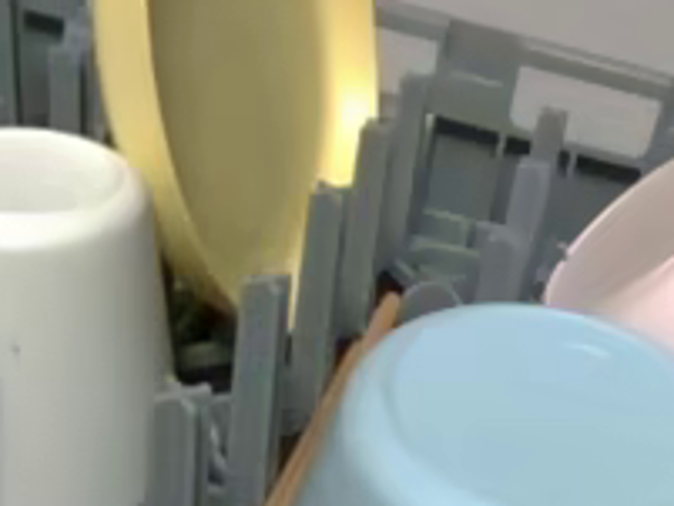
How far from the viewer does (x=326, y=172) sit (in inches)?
17.04

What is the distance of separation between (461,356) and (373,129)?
148mm

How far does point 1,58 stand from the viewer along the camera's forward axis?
470 millimetres

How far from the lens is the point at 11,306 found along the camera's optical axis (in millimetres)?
275

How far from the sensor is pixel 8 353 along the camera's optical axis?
0.278 metres

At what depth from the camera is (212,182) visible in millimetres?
362

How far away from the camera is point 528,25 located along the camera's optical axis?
0.594m

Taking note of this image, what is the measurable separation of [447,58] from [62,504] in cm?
25.1

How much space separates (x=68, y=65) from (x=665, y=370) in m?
0.320

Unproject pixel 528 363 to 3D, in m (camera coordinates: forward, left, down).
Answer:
(0.260, -0.046, 0.027)

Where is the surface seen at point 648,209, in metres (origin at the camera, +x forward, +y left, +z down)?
(0.339, -0.099, -0.015)

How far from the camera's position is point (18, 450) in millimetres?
289

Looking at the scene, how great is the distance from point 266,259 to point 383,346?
0.123m

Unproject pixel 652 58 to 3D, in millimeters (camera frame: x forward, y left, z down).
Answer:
(577, -170, -106)

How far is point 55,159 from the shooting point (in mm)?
297

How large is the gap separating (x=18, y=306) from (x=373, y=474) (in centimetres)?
9.7

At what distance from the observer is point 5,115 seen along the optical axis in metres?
0.478

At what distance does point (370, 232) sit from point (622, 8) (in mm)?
258
